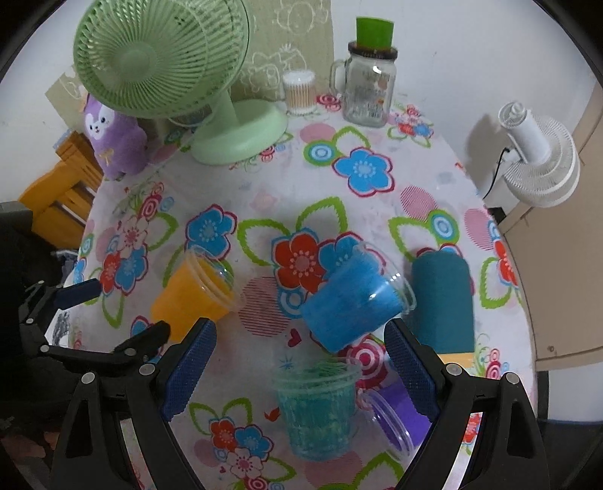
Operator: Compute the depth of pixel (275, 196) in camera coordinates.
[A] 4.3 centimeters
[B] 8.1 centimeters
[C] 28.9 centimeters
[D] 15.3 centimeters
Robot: C
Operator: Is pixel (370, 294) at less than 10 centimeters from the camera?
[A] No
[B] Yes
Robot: A
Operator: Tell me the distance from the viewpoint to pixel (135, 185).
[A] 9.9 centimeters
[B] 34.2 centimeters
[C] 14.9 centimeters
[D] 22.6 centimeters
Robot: B
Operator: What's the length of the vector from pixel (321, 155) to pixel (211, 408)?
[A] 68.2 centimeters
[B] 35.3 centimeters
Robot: B
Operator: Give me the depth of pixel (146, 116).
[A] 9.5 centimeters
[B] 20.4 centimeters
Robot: B
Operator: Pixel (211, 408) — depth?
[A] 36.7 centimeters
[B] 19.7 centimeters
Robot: B
